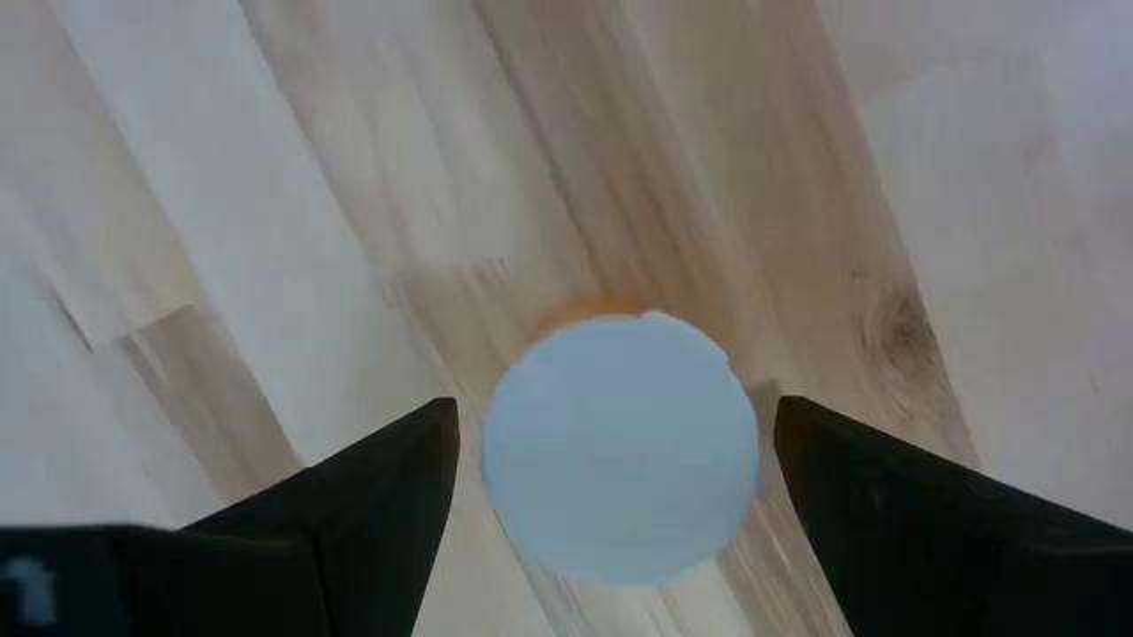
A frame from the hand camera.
> What's the grasp width for the white cap near (x=624, y=445), in inches?
About 1.7 inches.
